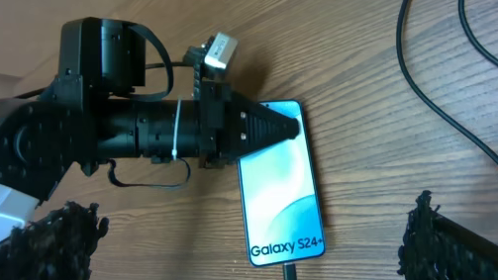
| fingertip approach offset of the phone | 184 mm |
| lateral gap from the jaws to the phone | Right by 22 mm |
